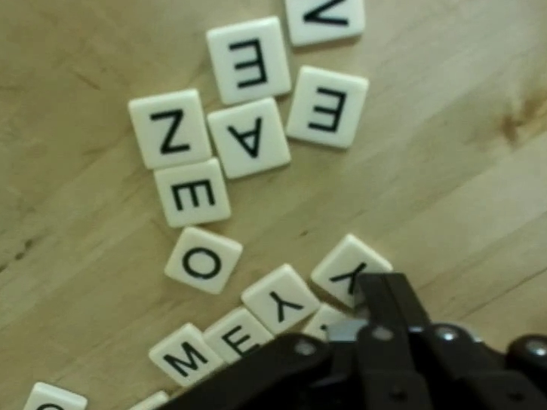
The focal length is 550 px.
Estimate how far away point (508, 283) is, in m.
0.179
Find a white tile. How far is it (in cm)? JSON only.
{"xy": [330, 92], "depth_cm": 14.4}
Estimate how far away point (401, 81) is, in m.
0.147
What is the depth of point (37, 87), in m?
0.145
